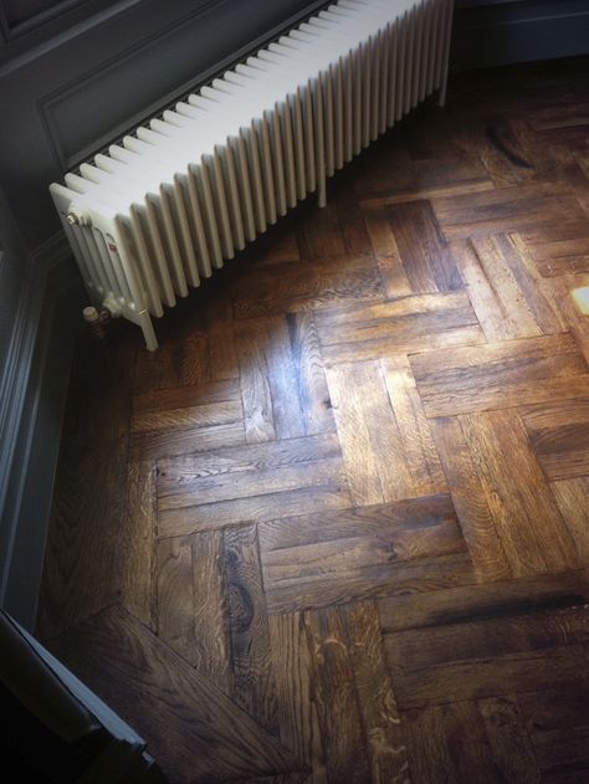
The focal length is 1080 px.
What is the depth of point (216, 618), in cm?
204.3
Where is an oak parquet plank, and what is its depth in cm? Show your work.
Location: (373, 583)
Edges: (269, 598), (470, 568)
Apparent size = sqrt((470 - 269)^2 + (598 - 568)^2) = 203 px
Real size ≈ 38.9 cm
Depth = focal length * real size / apparent size = 1080 * 38.9 / 203 = 207.0 cm
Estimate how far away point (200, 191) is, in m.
2.37
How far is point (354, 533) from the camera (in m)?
2.14
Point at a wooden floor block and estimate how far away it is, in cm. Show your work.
Location: (363, 553)
Edges: (264, 568), (462, 541)
Apparent size = sqrt((462 - 264)^2 + (568 - 541)^2) = 200 px
Real size ≈ 39.1 cm
Depth = focal length * real size / apparent size = 1080 * 39.1 / 200 = 211.1 cm
